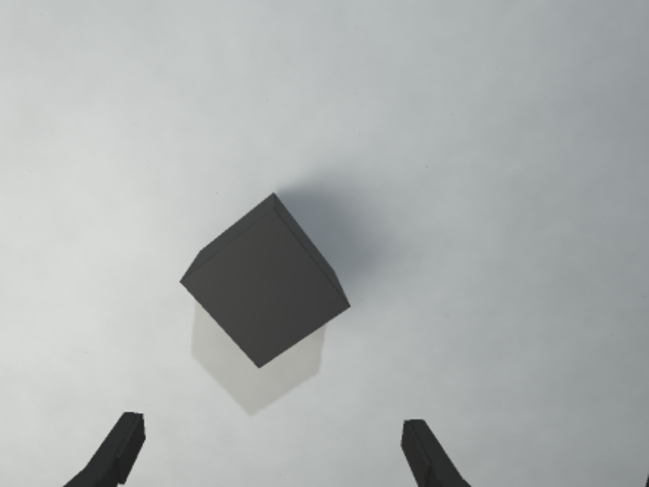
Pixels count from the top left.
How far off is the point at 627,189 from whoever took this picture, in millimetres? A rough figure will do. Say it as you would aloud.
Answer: Three hundred seventy-one millimetres.
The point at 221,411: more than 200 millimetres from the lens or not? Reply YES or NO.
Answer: YES.
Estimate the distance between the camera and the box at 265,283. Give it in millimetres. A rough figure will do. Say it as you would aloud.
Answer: Two hundred sixty-five millimetres.
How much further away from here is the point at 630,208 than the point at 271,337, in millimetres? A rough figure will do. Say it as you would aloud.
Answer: One hundred millimetres.
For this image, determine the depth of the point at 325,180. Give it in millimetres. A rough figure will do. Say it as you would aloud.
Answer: Three hundred thirty-six millimetres.
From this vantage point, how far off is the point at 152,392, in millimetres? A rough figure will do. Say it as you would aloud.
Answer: Three hundred sixty-three millimetres.
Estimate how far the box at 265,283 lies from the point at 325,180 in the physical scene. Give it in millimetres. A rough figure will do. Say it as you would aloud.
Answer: One hundred thirteen millimetres.
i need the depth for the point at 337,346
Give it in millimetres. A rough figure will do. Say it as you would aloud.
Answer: Three hundred seventy-six millimetres.
